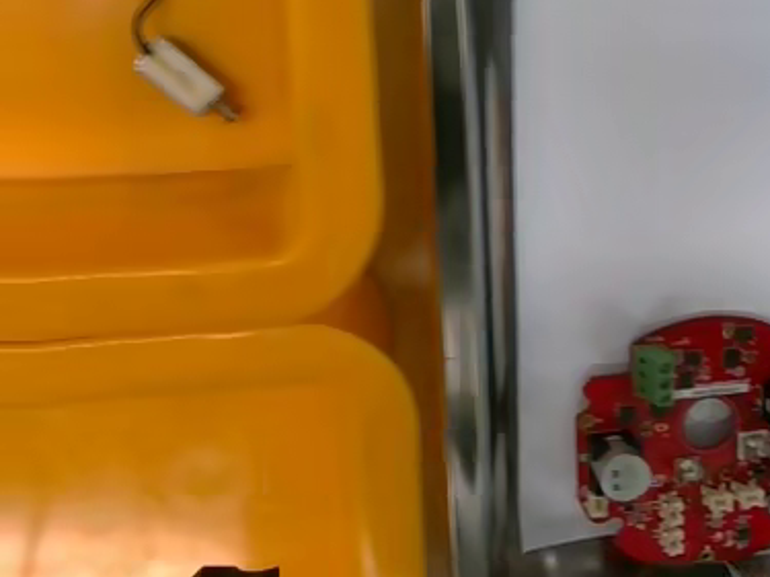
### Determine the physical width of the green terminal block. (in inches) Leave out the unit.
0.5

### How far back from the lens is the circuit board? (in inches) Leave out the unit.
10.8

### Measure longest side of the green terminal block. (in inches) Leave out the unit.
0.7

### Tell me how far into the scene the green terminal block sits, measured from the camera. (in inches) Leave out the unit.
10.0

